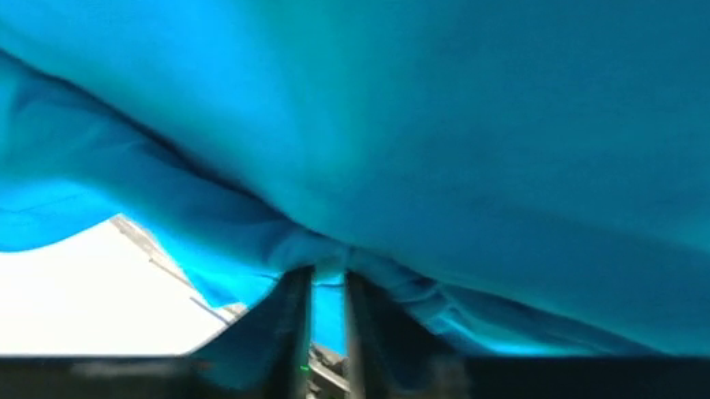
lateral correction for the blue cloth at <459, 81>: Right.
